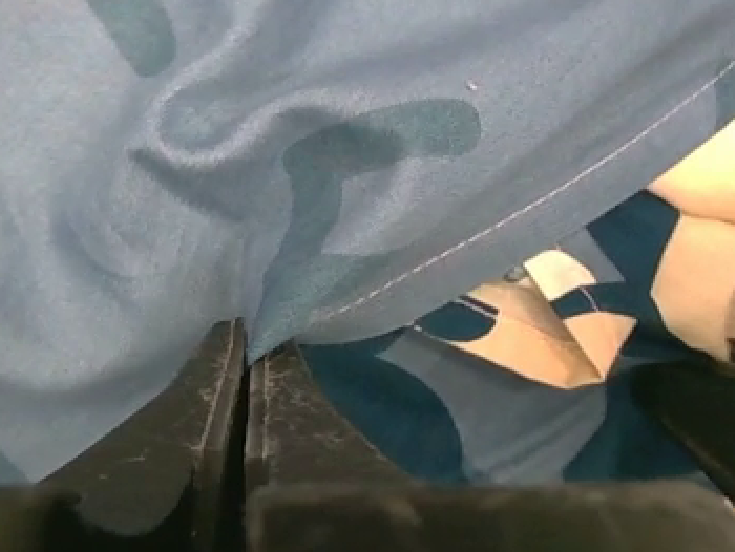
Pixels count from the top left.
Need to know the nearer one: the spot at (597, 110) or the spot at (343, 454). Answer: spot at (343, 454)
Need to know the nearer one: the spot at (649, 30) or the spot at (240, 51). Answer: spot at (240, 51)
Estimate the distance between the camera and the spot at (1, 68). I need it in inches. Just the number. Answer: 5.5
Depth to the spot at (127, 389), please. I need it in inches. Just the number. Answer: 5.7
